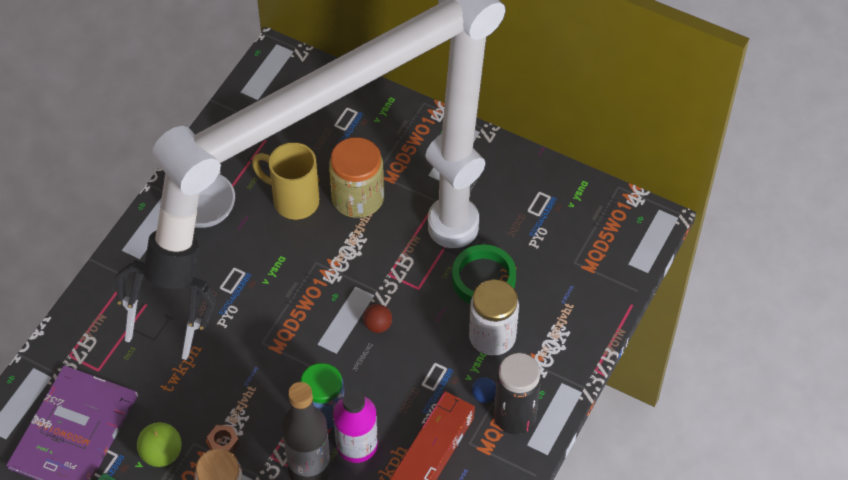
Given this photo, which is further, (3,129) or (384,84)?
(3,129)

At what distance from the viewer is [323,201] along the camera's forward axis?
2692 mm

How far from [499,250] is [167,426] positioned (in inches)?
22.24

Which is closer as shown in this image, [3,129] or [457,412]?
[457,412]

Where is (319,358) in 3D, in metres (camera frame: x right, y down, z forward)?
(-0.153, 0.174, 2.542)

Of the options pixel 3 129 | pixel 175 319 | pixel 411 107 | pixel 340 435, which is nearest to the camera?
pixel 340 435

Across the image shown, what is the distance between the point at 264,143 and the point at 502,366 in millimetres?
615

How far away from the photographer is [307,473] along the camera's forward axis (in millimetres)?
2388

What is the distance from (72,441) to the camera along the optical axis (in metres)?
2.457

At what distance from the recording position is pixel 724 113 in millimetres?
2467

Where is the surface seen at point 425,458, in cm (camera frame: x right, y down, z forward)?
(0.2, 30.4, 241.4)

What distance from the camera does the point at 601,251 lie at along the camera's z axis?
2.644 metres

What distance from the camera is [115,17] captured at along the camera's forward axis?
373.0cm

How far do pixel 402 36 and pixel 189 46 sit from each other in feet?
5.127

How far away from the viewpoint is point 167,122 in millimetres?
3579

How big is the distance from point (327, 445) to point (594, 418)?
37.71 inches

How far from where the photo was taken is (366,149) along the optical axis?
2.611 m

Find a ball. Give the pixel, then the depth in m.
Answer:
[484,390], 2.476 m
